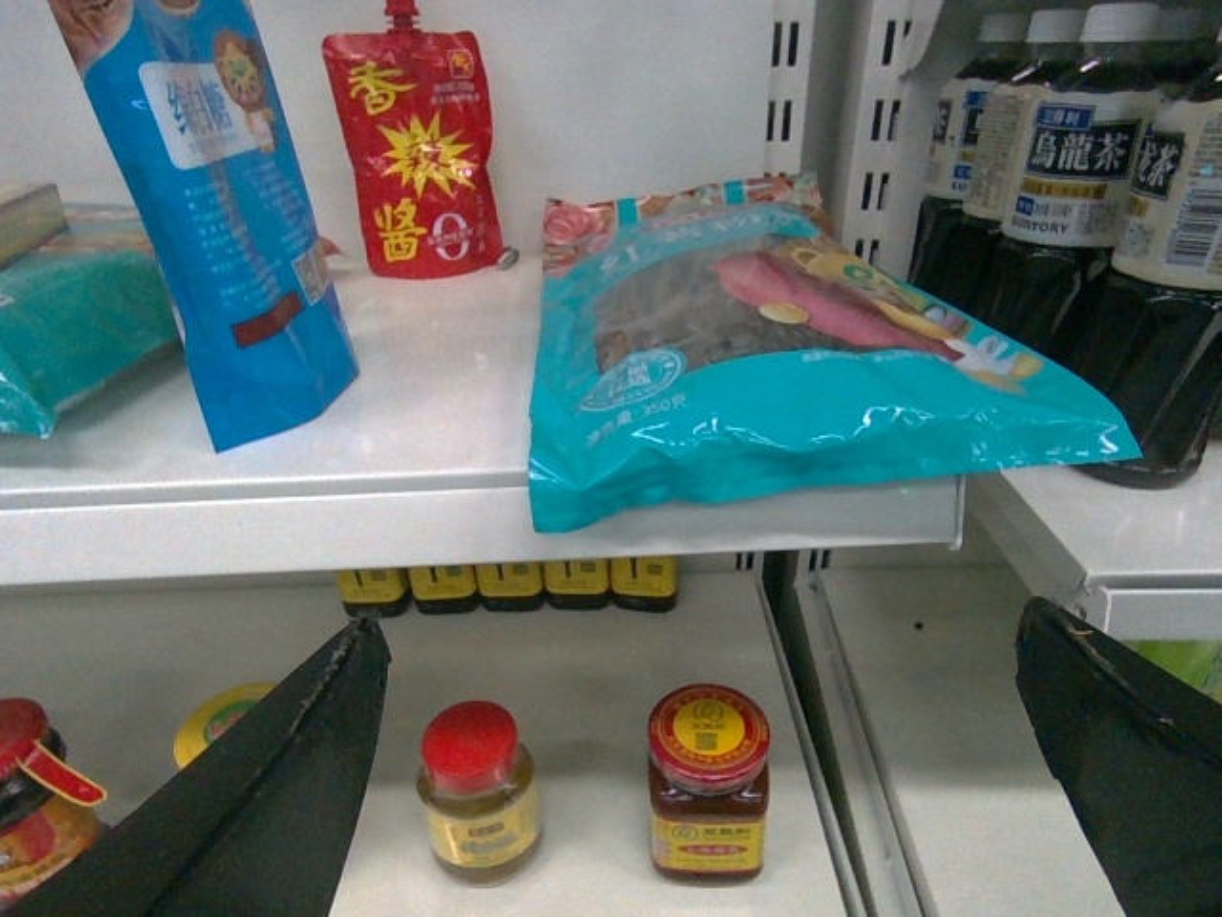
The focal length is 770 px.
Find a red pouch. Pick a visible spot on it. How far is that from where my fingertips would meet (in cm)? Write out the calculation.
Where the fingertips would meet: at (693, 652), depth ≈ 10.0 cm
Red pouch: at (409, 86), depth ≈ 48.0 cm
Ahead = object depth − fingertip depth = 48.0 − 10.0 = 38.0 cm
Right of the fingertips ≈ -14.5 cm
Down from the fingertips ≈ -27.0 cm
Total distance = √(ahead² + right² + down²) = √(38.0² + (-14.5)² + (-27.0)²) = 48.8 cm
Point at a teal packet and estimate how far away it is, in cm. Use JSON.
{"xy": [728, 358], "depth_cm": 28.4}
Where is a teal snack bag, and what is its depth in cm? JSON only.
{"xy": [180, 86], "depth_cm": 26.3}
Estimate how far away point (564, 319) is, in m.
0.393
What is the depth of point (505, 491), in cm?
28.5
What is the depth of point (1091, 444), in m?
0.254
